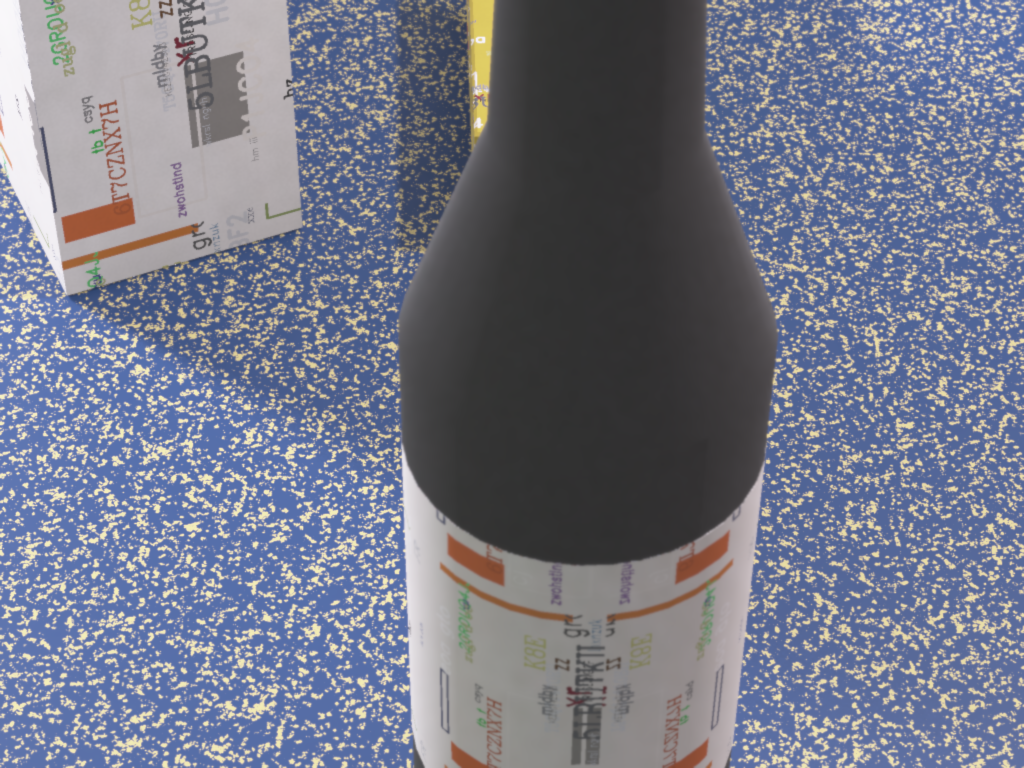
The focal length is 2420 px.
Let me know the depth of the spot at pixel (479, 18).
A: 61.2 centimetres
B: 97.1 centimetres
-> A
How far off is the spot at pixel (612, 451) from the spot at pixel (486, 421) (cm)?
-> 1.9 centimetres.
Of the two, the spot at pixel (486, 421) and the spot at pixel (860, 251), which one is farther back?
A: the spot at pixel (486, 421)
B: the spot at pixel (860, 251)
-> B
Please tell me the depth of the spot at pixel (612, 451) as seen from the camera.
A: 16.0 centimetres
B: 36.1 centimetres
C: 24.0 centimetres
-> B
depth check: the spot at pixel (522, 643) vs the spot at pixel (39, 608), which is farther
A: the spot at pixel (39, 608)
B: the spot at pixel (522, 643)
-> A
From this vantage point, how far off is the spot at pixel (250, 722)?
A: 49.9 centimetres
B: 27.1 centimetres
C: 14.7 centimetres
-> A
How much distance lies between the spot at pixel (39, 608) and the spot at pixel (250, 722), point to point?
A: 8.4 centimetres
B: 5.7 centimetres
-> B
